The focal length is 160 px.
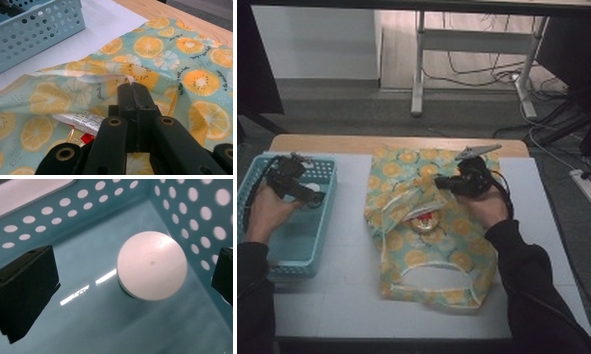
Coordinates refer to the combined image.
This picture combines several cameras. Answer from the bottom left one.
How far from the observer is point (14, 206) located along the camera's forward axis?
112 millimetres

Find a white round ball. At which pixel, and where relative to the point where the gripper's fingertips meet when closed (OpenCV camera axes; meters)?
(151, 265), offset (0.010, 0.004, -0.020)

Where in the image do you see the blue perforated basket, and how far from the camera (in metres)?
(195, 211), 0.106 metres

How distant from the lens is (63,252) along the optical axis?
14.9cm

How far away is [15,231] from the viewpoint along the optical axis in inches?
5.08

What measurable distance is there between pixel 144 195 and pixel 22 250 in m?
0.126

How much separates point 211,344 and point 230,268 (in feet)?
0.301

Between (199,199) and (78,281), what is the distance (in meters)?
0.112

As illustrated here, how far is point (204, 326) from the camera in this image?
0.130 metres

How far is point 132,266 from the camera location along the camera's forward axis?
0.088 m

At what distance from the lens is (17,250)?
5.74 inches

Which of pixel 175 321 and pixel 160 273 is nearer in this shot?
pixel 160 273

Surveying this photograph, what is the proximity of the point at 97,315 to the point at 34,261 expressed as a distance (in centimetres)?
8.3

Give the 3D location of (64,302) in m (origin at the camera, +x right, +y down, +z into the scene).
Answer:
(-0.045, 0.032, 0.141)

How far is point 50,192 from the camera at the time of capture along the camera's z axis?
112 mm

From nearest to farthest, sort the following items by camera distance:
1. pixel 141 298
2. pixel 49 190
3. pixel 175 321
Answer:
pixel 141 298 < pixel 49 190 < pixel 175 321

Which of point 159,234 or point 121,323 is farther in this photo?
point 121,323

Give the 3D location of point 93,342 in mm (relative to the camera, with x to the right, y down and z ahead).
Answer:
(-19, 63, 134)

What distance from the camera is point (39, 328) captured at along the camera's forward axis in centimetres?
13.9
